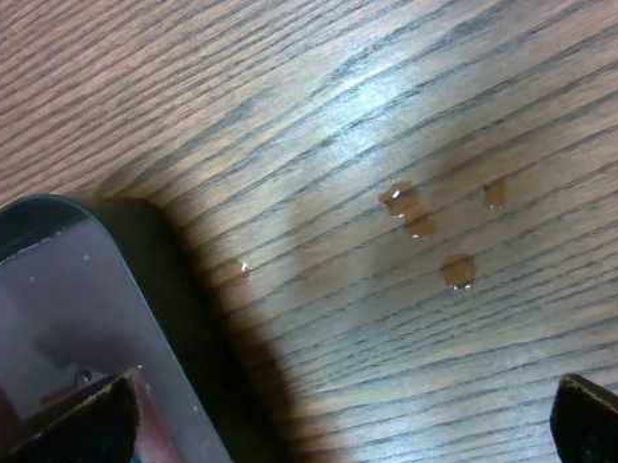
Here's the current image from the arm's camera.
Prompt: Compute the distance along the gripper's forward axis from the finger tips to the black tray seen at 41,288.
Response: 0.090 meters

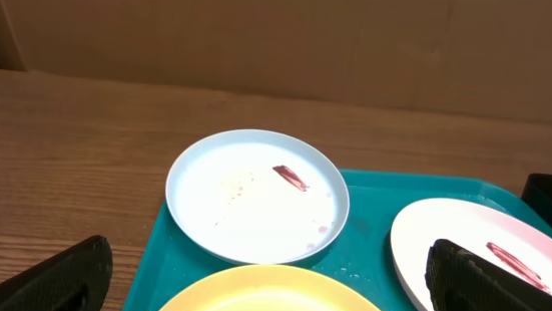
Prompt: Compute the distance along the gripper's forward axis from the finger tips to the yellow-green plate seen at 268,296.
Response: 0.101 meters

